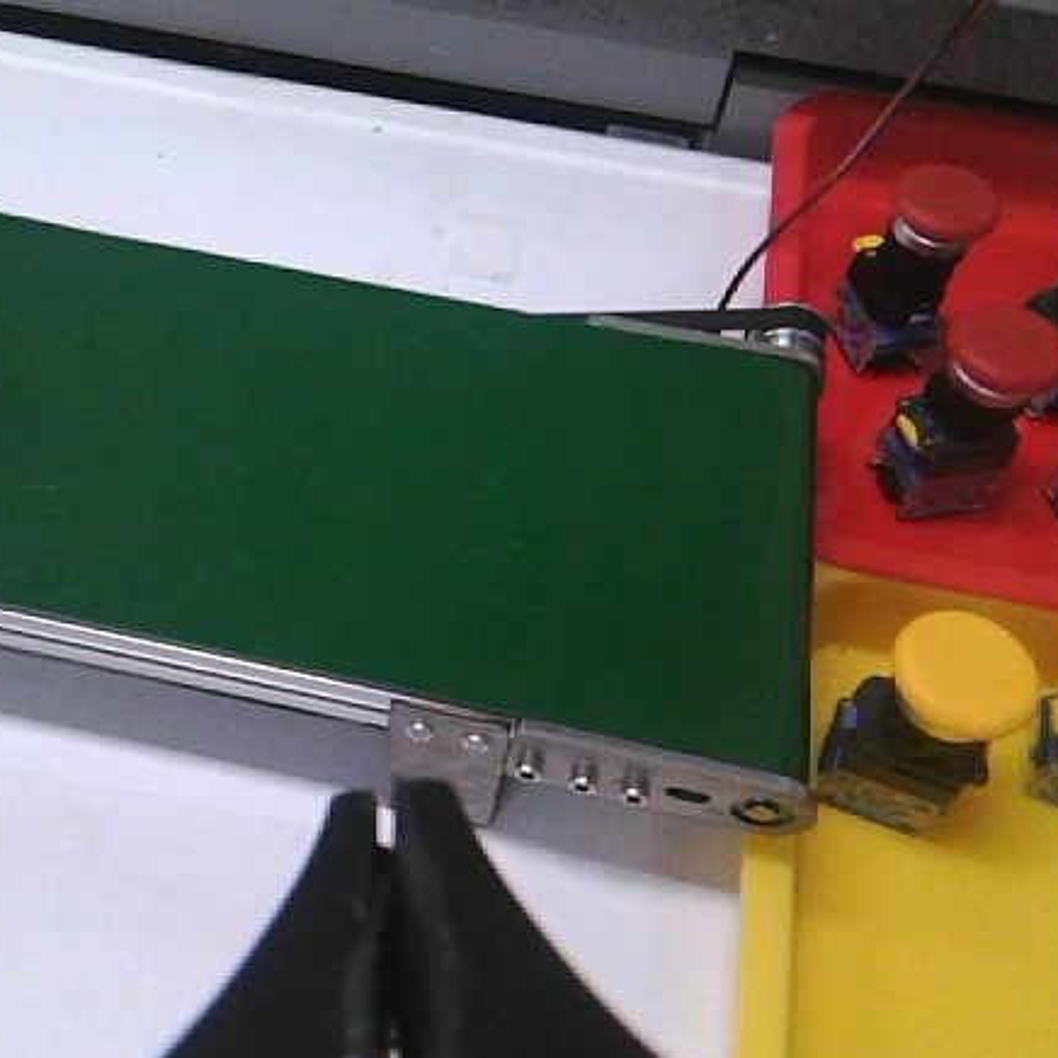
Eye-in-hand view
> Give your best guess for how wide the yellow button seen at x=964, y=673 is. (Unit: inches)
Close to 1.4 in.
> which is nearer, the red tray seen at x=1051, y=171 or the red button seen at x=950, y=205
The red button, it seems.
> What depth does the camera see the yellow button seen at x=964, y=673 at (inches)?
The camera is 12.5 in from the yellow button seen at x=964, y=673.
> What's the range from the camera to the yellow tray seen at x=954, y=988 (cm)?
Its depth is about 34.6 cm.
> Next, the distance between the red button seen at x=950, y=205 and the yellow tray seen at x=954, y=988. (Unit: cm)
26.0 cm
